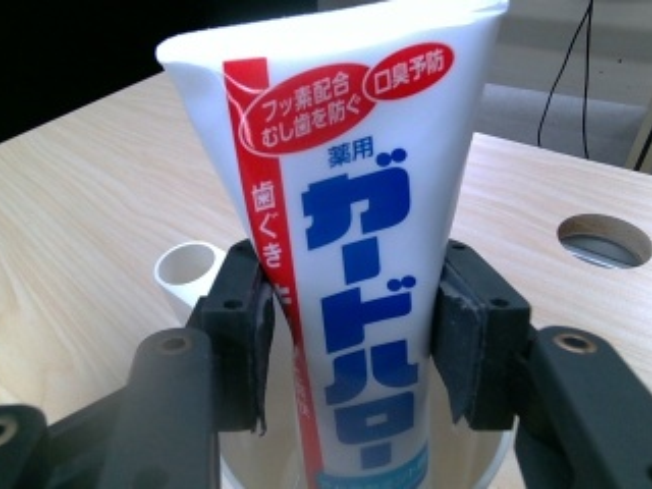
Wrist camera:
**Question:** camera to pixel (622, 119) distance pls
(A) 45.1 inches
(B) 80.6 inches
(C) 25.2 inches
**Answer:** (A) 45.1 inches

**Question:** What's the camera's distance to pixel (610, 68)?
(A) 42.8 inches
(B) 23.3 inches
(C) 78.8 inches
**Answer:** (A) 42.8 inches

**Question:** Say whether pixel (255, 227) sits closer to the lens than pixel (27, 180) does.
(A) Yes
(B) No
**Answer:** (A) Yes

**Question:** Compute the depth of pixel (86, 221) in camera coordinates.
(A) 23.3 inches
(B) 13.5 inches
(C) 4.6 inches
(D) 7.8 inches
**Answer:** (B) 13.5 inches

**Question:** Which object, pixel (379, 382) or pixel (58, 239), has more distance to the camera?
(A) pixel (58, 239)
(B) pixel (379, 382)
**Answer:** (A) pixel (58, 239)

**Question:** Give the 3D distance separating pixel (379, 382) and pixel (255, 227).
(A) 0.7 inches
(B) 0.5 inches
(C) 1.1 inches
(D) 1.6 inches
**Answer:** (D) 1.6 inches

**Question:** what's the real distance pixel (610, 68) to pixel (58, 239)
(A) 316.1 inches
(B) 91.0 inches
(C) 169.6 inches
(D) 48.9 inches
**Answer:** (D) 48.9 inches

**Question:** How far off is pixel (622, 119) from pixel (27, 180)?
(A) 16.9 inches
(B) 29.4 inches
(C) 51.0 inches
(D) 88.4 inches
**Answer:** (C) 51.0 inches

